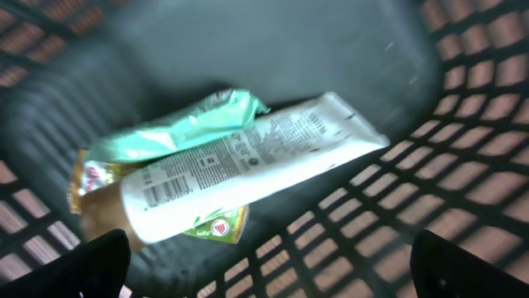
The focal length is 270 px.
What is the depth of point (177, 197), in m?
0.166
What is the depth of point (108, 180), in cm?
20.1
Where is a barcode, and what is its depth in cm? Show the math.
Pixel: (169, 190)
Edges: (146, 199), (186, 184)
Apparent size = sqrt((186 - 146)**2 + (199 - 184)**2) = 43 px
Physical size ~ 2.5 cm
Distance from the camera = focal length * physical size / apparent size = 270 * 2.5 / 43 = 15.7 cm
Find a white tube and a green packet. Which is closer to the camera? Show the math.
White tube: at (306, 139), depth ~ 20.1 cm
Green packet: at (221, 115), depth ~ 18.1 cm
Comparison: 18.1 < 20.1
Closer to the camera: green packet
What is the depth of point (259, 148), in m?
0.192
